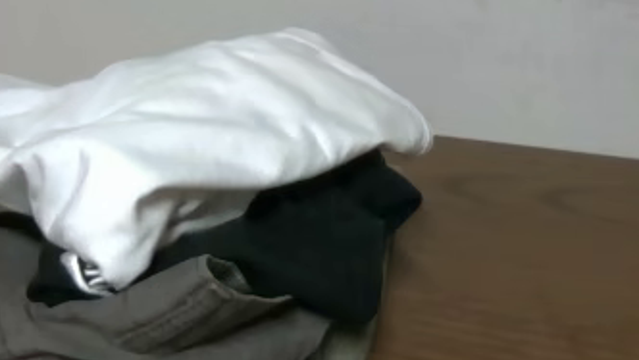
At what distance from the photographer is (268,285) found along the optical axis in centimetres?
27.3

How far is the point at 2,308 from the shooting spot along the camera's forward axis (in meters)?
0.258

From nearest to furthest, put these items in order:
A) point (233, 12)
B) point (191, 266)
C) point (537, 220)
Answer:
1. point (191, 266)
2. point (537, 220)
3. point (233, 12)

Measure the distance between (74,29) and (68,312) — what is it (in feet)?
1.633

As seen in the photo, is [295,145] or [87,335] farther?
[295,145]

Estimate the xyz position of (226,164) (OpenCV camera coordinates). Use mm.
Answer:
(-40, -6, 281)

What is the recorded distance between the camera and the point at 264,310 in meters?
0.270

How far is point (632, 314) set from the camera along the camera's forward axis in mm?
377

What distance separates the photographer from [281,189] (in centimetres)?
31.9

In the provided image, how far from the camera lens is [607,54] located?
54.8 centimetres

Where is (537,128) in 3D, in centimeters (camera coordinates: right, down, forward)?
(21.1, -5.0, 59.2)

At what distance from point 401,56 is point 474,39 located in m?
0.070

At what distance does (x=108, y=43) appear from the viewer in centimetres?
67.4

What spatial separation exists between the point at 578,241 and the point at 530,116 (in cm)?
17.3

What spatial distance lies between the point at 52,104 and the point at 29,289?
0.103 metres

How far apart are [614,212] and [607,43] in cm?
15.7

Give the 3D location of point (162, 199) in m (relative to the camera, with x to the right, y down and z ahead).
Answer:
(-0.063, 0.008, 0.260)

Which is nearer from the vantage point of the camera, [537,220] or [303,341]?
[303,341]

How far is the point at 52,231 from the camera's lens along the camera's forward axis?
26.0cm

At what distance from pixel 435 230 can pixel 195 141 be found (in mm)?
241

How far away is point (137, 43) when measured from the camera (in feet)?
2.183

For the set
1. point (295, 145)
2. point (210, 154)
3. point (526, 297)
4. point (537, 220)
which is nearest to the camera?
point (210, 154)

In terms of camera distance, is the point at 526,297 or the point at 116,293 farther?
the point at 526,297
